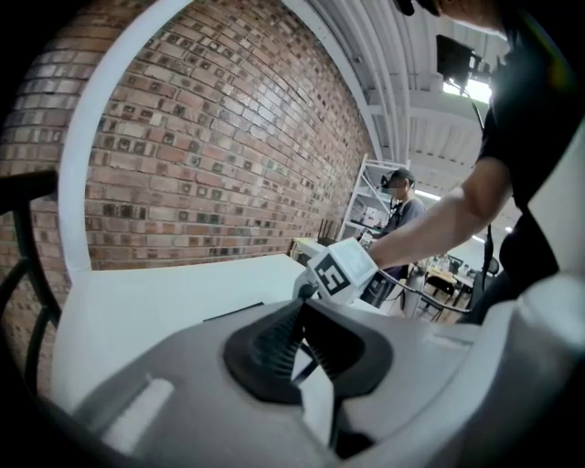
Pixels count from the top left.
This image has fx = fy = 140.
1. Is the camera closer to the spot at (x=216, y=193) than to the spot at (x=313, y=224)?
a: No
b: Yes
b
2. Tell me the distance between the spot at (x=313, y=224) and the spot at (x=216, y=193).
a: 0.99 m
b: 0.65 m
c: 0.43 m
d: 0.28 m
a
3. what depth is the spot at (x=292, y=181) at
a: 0.96 m
b: 0.47 m
a
4. What is the distance between the camera and the spot at (x=371, y=219)?
a: 1.53 m
b: 2.40 m
b
5. depth check: the spot at (x=367, y=123) beyond the spot at (x=338, y=260)?
a: Yes
b: No
a
6. distance from camera to the spot at (x=354, y=117)?
a: 1.33 m
b: 2.55 m
c: 4.89 m
d: 0.69 m
a
7. Please estimate how far the spot at (x=367, y=123) lies from the spot at (x=371, y=219).
a: 1.65 m
b: 0.94 m
a
